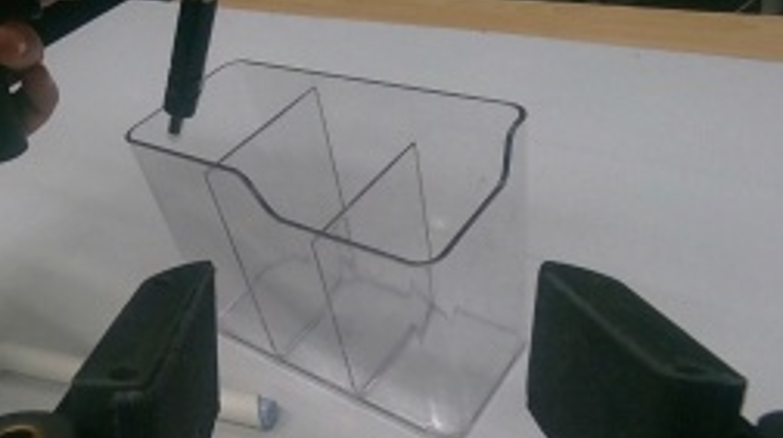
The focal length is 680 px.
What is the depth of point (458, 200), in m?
0.240
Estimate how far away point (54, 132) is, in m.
0.503
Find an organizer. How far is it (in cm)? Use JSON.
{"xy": [346, 253], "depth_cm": 19.7}
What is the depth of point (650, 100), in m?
0.366
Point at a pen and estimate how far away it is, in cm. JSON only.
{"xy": [197, 26], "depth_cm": 20.9}
